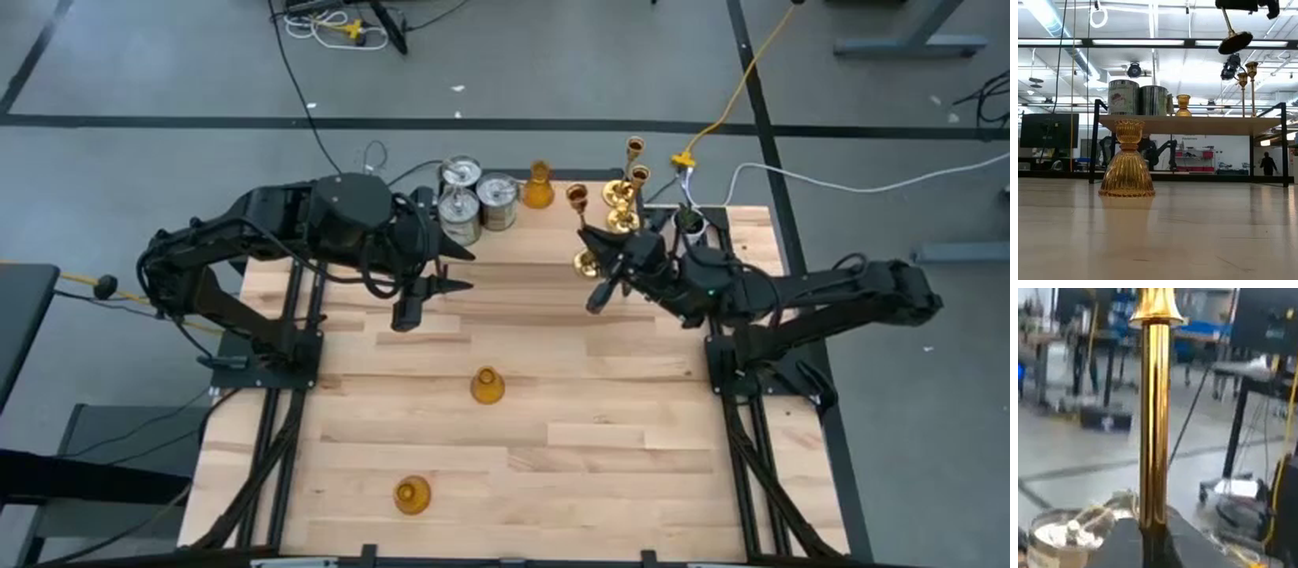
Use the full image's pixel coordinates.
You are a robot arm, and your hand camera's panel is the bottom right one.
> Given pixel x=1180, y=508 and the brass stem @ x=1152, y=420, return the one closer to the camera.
The brass stem @ x=1152, y=420
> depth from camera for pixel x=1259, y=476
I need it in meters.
3.48 m
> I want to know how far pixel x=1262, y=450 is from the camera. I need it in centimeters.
406 cm
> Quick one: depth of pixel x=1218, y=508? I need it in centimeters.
292 cm
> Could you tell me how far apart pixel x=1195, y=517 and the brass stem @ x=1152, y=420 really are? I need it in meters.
2.83 m
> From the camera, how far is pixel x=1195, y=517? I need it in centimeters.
286 cm
